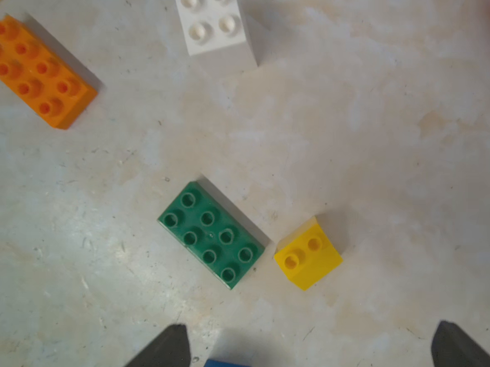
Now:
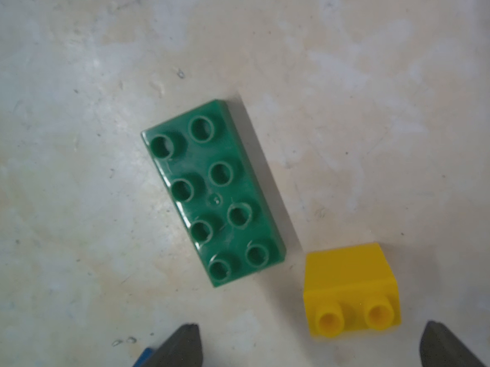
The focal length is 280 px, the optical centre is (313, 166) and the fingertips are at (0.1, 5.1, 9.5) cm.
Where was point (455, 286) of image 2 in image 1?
[372, 217]
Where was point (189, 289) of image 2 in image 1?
[218, 304]
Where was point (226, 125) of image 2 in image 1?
[201, 192]
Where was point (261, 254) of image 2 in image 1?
[247, 253]
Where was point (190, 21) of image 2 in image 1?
[162, 150]
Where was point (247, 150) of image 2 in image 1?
[217, 200]
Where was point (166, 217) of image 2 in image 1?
[188, 264]
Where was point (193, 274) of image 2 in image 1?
[217, 292]
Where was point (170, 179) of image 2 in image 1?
[181, 236]
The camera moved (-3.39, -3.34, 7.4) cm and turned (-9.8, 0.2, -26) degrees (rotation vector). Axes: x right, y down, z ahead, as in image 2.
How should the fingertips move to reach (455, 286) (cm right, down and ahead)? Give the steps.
Match in image 1: (372, 217)
Lens distortion: small
Without the rotation = (372, 217) rotated by (9.8, -0.2, 26) degrees = (353, 190)
Shift in x = 353 - 455 = -102 px
Pixels from centre = 353 - 313 = 40 px
Depth = (focal length × move right - pixels from centre × move ahead) / shift = (280 × (-3.39) - 40 × 7.4) / (-102) = (-949.2 - 296) / (-102) = -1245.2 / (-102) = 12.2 cm
Right of the camera ≈ 6.2 cm
Down from the camera ≈ 4.9 cm
Offset = (right, down, depth) - fingertips = (6.2, 4.9, 12.2) - (0.1, 5.1, 9.5) = (6.1, -0.2, 2.7) cm
Between the fingers? no
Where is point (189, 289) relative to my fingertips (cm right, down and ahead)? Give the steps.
Match in image 1: (218, 304)
Lens distortion: small
Without the rotation = (218, 304) rotated by (9.8, -0.2, 26) degrees = (184, 199)
Shift in y = 199 - 289 = -90 px
Pixels from centre = 199 - 166 = 33 px
Depth = (focal length × move down - pixels from centre × move ahead) / shift = (280 × (-3.34) - 33 × 7.4) / (-90) = (-935.2 - 244.2) / (-90) = -1179.4 / (-90) = 13.1 cm
Right of the camera ≈ -5.8 cm
Down from the camera ≈ 5.4 cm
Offset = (right, down, depth) - fingertips = (-5.8, 5.4, 13.1) - (0.1, 5.1, 9.5) = (-5.9, 0.3, 3.6) cm
Between the fingers? no
